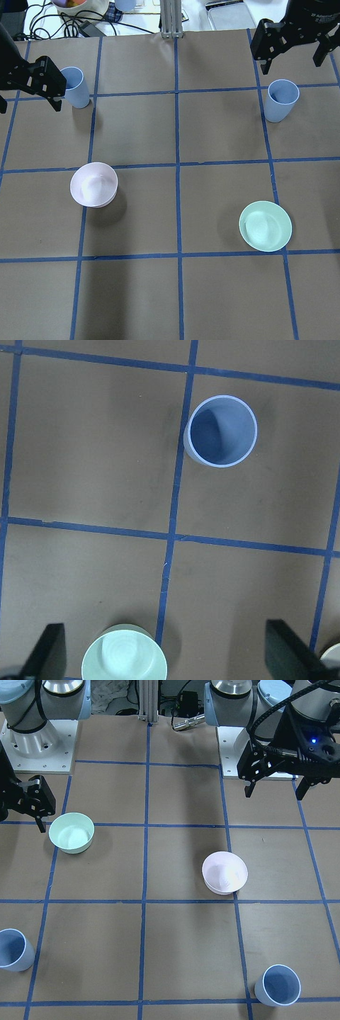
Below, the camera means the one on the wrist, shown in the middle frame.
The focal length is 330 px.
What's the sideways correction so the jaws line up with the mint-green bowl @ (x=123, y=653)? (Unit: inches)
left by 1.4 in

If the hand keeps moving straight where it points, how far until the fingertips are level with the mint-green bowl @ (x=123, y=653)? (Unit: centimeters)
32.3 cm

